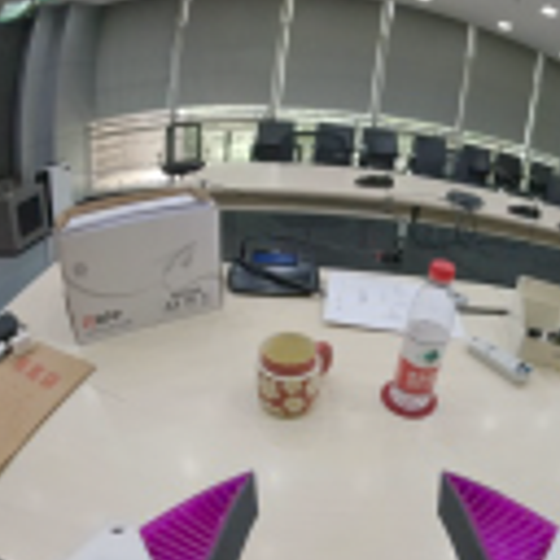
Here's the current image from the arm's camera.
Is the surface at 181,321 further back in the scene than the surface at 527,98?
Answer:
nope
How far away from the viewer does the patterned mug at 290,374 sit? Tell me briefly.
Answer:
I'd say 0.49 meters.
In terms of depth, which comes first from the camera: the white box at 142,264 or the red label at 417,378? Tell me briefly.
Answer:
The red label is in front.
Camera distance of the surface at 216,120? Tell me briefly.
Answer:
4.92 meters or so.
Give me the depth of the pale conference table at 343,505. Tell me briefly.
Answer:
The pale conference table at 343,505 sits about 0.38 meters away.
